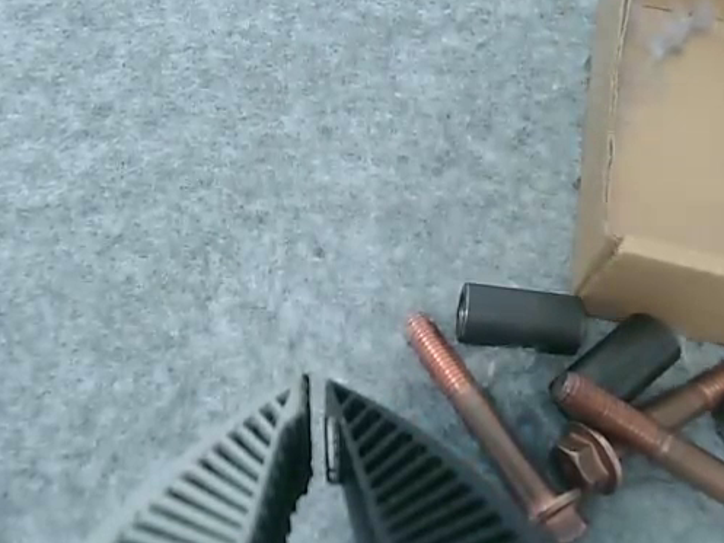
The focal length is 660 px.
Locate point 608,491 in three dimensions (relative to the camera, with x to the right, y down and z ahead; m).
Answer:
(0.060, 0.053, 0.155)

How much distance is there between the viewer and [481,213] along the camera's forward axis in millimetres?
210

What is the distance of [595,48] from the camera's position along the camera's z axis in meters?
0.24

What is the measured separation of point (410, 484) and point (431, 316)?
95 millimetres

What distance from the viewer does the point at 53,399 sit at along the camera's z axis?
0.598 feet

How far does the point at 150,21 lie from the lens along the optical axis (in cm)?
25.8

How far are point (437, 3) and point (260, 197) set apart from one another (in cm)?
11.0

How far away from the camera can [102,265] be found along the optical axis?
0.668 feet

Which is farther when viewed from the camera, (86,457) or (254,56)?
(254,56)

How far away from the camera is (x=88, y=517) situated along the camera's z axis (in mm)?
166

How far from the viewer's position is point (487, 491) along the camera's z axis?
97 millimetres

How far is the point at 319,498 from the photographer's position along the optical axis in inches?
6.47

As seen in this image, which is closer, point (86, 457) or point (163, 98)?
point (86, 457)

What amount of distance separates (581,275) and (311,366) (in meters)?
0.08

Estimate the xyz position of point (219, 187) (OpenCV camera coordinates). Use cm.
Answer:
(-4.7, -2.7, 21.8)

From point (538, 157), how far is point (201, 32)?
0.13 metres

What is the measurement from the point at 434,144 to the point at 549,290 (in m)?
0.07

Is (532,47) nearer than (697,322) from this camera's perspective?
No

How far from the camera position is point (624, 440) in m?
0.16

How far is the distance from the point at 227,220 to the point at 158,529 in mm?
132

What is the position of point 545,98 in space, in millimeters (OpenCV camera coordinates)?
(65, -61, 235)
